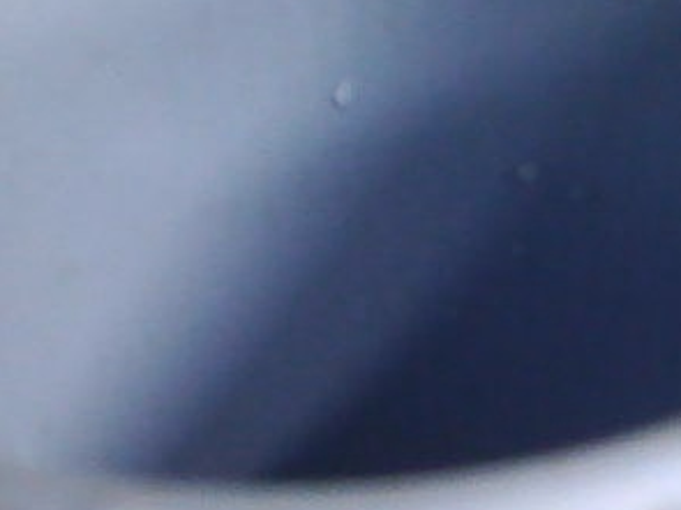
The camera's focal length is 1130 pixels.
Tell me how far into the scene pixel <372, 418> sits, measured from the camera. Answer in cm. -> 13.1 centimeters
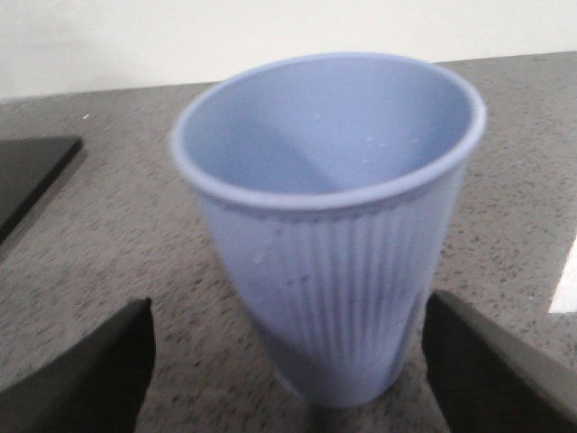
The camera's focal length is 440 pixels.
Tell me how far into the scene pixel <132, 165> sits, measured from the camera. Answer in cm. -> 31.9 centimeters
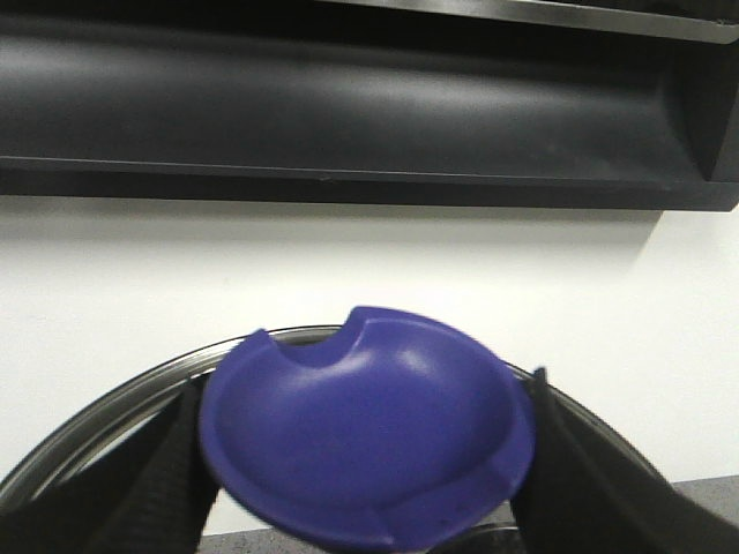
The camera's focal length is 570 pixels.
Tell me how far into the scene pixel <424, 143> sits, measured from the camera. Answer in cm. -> 38.3 centimeters
